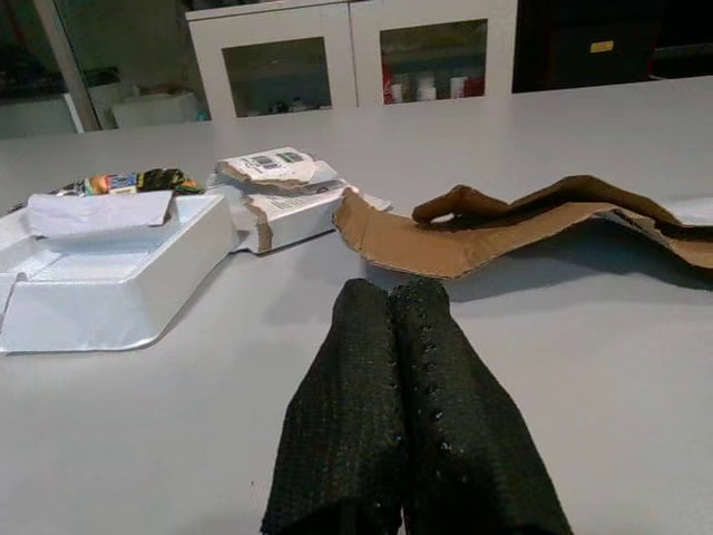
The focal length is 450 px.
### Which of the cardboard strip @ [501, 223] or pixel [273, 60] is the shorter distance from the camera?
That's the cardboard strip @ [501, 223].

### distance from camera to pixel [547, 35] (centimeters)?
Approximately 101.2cm.

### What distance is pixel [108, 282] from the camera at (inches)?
It's 7.5in away.

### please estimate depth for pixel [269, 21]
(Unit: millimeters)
Approximately 979mm.

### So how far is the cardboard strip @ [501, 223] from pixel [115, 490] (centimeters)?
Roughly 21.1cm.

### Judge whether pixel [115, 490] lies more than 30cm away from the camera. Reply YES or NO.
NO

